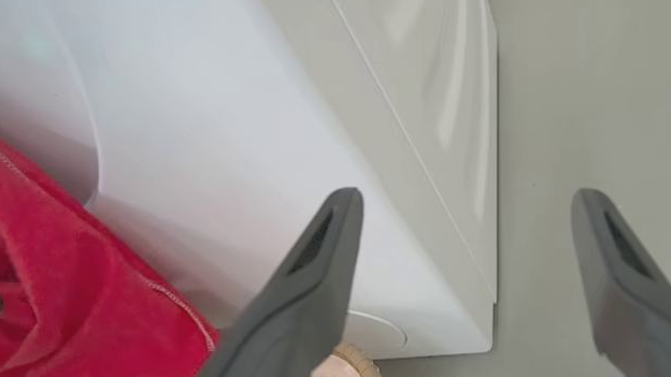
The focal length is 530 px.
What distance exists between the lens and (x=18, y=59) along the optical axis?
0.276m

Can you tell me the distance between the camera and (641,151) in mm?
509

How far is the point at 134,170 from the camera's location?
0.296m

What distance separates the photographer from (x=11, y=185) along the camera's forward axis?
12.02 inches

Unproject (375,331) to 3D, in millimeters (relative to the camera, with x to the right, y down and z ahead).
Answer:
(32, 111, 418)

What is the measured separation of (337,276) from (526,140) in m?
0.552

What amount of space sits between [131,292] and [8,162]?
9.4cm

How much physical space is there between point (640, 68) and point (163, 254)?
0.551m

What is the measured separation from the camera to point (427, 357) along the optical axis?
19.02 inches

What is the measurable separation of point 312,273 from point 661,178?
0.510 metres

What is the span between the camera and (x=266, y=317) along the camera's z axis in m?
0.083

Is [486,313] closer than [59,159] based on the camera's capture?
No

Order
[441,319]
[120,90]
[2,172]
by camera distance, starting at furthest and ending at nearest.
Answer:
[441,319]
[2,172]
[120,90]

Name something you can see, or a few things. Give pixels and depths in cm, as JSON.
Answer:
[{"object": "hanging cloth", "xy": [11, 290], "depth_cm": 32.6}, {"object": "machine", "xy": [246, 1], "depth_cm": 20.0}]

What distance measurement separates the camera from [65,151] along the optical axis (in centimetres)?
32.2

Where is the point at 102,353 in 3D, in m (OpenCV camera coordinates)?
(-0.128, 0.092, 0.331)

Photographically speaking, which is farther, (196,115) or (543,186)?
(543,186)

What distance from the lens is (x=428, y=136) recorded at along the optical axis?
1.160 feet
